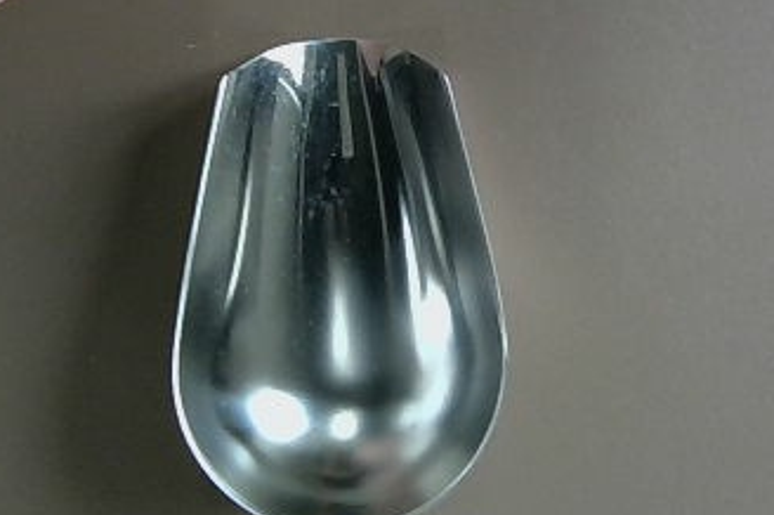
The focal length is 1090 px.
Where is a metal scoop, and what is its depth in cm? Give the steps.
Position in the image: (340, 339)
Opposite edges: (172, 362), (499, 406)
Apparent size = sqrt((499 - 172)**2 + (406 - 362)**2) = 330 px
True size ~ 9.8 cm
Depth = focal length * true size / apparent size = 1090 * 9.8 / 330 = 32.4 cm
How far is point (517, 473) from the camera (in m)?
0.365
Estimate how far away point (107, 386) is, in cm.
36.0
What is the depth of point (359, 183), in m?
0.341
